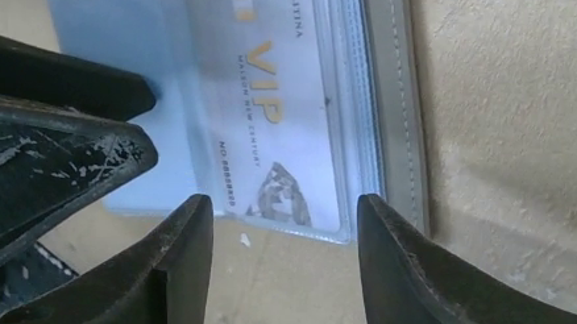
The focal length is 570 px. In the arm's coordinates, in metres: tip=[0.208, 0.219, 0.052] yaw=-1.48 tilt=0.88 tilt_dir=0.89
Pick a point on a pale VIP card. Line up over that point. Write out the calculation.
Pale VIP card: at (257, 37)
Where the gripper would land: (353, 170)
Error right in the picture ≈ -0.036 m
Error up in the picture ≈ 0.036 m
Picture right, in the arm's axes = (cos(yaw), sin(yaw)) = (cos(-1.48), sin(-1.48)) = (0.091, -0.996)
Picture up, in the arm's axes = (-sin(yaw), cos(yaw)) = (0.996, 0.091)
Move = error right * picture right + error up * picture up = -0.036 * (0.091, -0.996) + 0.036 * (0.996, 0.091) = (0.033, 0.039) m
Goal = tip + move = (0.208, 0.219) + (0.033, 0.039) = (0.241, 0.258) m
Distance to move = sqrt(0.033^2 + 0.039^2) = 0.051 m
Lined up to begin with (within 0.02 m)? 0.051 >= 0.02, so no
